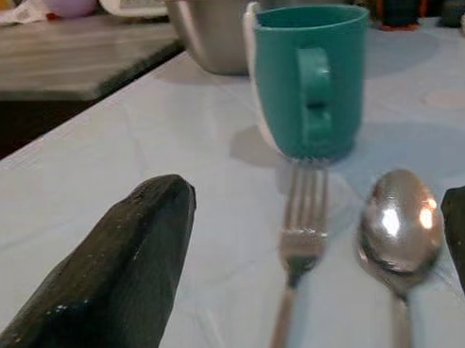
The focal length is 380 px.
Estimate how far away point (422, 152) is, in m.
0.280
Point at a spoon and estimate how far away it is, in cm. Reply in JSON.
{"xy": [400, 236], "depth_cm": 18.6}
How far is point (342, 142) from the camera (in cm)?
26.1
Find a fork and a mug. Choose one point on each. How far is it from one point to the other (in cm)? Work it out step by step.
Fork: pixel (302, 232), depth: about 21.4 cm
Mug: pixel (305, 50), depth: about 21.7 cm
Difference in the image plane: about 10.3 cm
Depth difference = 21.7 - 21.4 = 0.3 cm
Straight-line distance = sqrt(difference in the image plane^2 + depth difference^2) = sqrt(10.3^2 + 0.3^2) = 10.3 cm
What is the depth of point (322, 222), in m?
0.220
